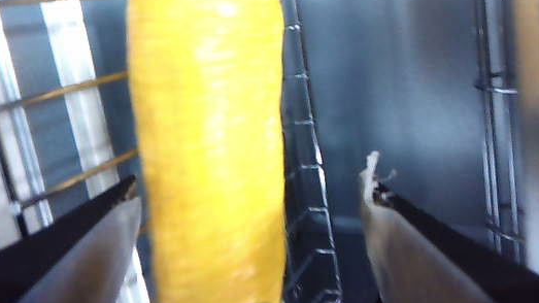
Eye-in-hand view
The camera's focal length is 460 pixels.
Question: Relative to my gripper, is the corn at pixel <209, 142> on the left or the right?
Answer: Pretty sure it's left.

